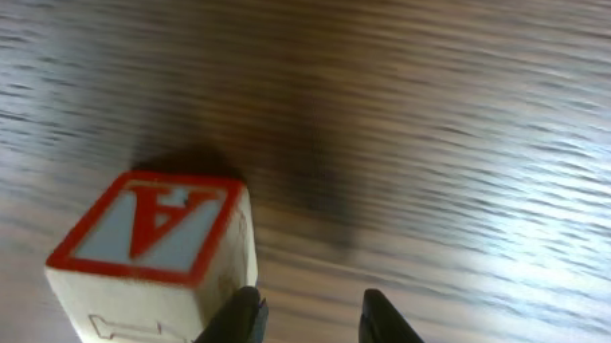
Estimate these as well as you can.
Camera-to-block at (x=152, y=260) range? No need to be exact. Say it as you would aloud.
Three inches

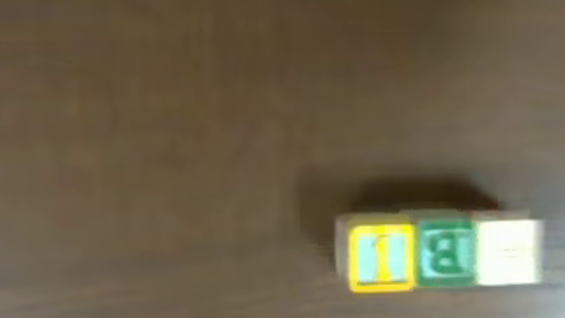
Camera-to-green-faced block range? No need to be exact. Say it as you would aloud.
Ten inches

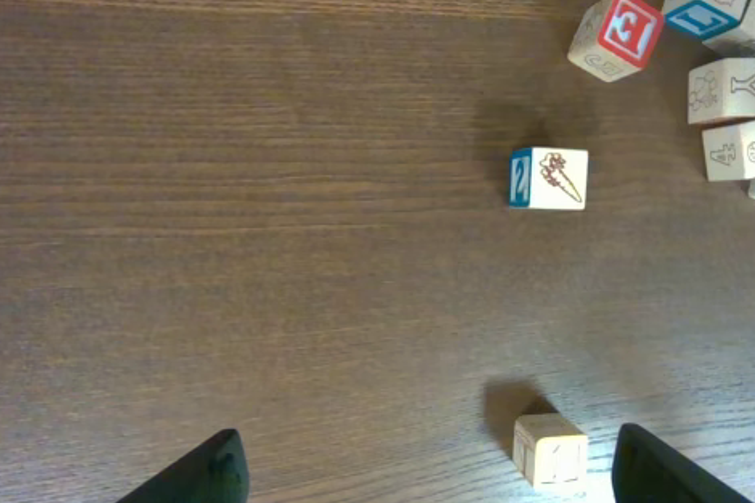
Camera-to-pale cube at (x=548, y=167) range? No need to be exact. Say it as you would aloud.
Ten inches

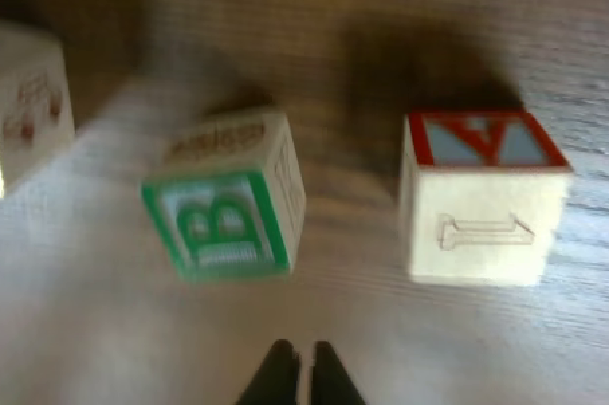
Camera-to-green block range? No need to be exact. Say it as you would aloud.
Four inches

